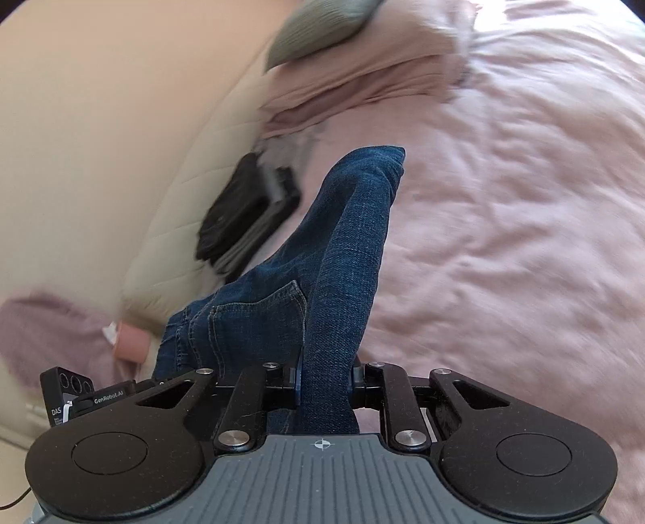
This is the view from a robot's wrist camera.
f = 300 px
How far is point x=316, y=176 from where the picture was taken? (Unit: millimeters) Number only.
678
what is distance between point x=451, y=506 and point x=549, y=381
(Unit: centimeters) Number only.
27.7
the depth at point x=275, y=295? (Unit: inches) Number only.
6.8
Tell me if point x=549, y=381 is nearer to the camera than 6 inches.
No.
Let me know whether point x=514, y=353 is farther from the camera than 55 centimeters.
No.
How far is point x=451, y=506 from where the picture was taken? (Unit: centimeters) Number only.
3.6
